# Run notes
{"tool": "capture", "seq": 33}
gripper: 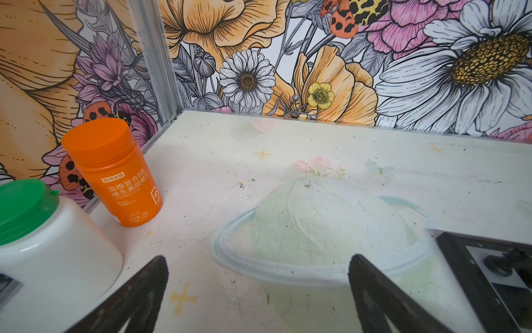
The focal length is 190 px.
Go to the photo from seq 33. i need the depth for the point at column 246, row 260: 7.8 inches
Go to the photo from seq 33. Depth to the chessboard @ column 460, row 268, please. 7.3 inches
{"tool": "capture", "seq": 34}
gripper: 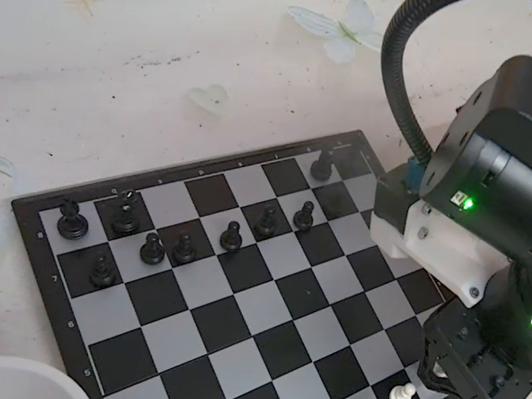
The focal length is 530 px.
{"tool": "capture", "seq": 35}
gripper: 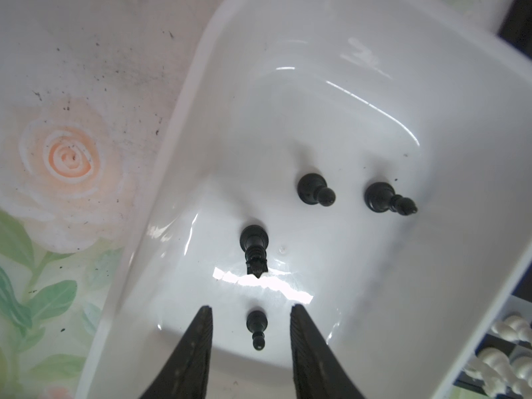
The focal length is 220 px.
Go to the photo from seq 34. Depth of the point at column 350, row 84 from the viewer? 22.2 inches
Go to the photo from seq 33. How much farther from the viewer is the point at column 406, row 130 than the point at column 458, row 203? 7.0 inches
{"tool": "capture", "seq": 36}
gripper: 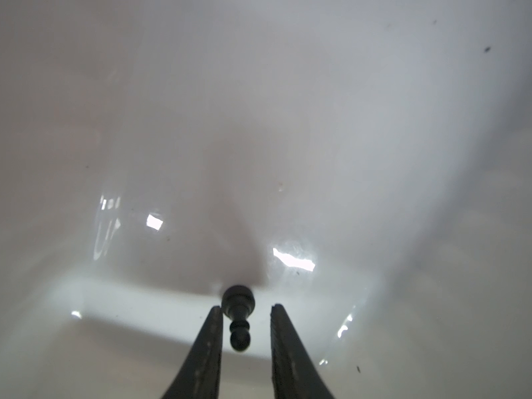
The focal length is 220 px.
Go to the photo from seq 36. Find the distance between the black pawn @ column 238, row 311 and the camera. 3.9 inches
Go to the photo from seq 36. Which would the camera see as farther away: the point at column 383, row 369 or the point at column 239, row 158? the point at column 383, row 369
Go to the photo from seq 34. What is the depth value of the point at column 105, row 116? 19.0 inches
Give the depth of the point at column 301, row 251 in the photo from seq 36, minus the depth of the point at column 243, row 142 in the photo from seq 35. -1.5 inches
